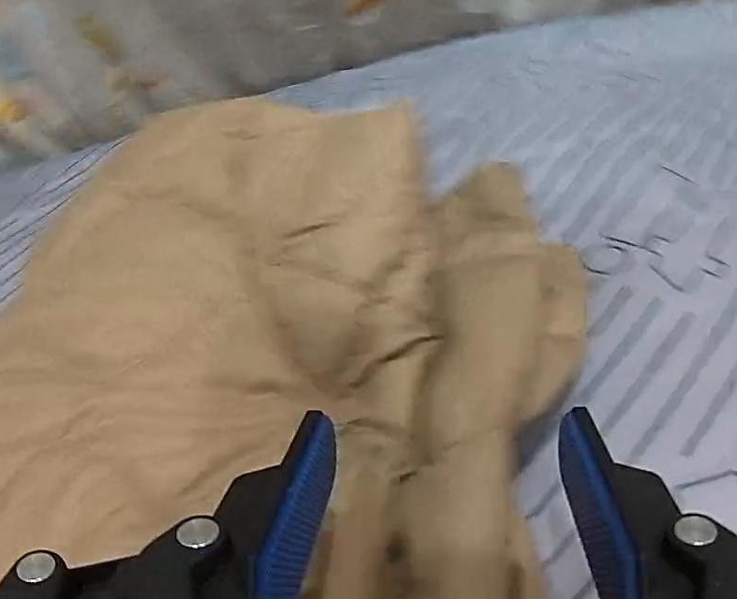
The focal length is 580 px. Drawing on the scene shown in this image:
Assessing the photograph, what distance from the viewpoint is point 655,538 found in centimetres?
7.0

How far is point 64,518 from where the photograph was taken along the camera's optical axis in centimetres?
15.8

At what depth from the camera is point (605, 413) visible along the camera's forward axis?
0.233 metres

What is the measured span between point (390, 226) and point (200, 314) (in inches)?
2.87

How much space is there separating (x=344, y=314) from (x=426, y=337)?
31 millimetres

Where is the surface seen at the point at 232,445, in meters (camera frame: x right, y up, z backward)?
(-0.042, -0.044, -0.169)

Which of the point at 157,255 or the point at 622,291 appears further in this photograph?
the point at 622,291

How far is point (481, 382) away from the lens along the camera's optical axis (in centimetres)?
18.4

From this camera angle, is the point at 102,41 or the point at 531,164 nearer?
the point at 531,164

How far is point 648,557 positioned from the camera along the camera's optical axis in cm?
6.7

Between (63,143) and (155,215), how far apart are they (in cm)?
52.4

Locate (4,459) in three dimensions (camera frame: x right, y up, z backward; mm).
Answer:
(-135, -59, -174)

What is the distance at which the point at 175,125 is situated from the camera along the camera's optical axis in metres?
0.270

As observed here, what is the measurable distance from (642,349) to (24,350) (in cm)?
27.5

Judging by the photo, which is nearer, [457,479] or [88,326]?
[457,479]

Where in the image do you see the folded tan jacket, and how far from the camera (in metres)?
[258, 337], 0.189 metres

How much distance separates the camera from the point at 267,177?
0.224 meters

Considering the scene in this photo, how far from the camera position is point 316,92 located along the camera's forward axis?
52.6 centimetres
